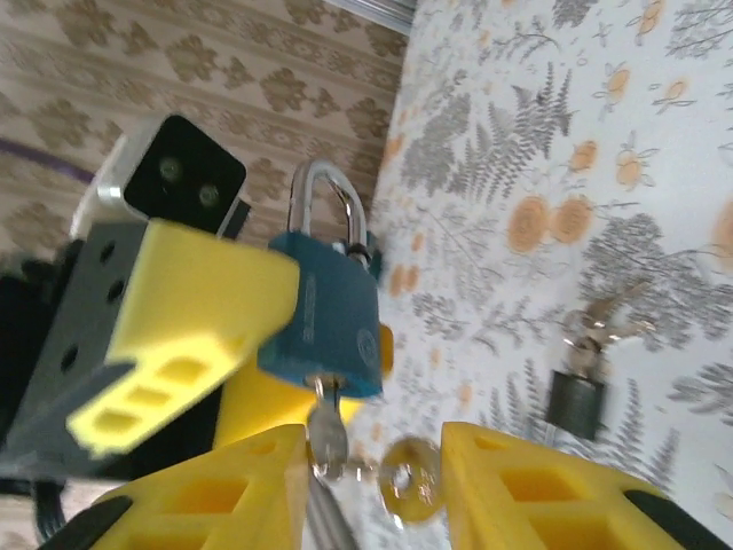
A straight line from the padlock at pixel column 325, row 316 to the silver key at pixel column 328, row 433 would be 3 cm long.
A straight line from the spot at pixel column 117, row 452 to the spot at pixel column 427, row 435 would be 29 cm long.
A straight line from the spot at pixel column 16, row 284 to the spot at pixel column 29, row 230 would be 58 cm long.
A straight line from the spot at pixel column 649, row 440 to the spot at pixel column 39, row 205 would be 70 cm long.
Depth comparison of the padlock at pixel column 325, row 316 and the spot at pixel column 16, row 284: the farther is the spot at pixel column 16, row 284.
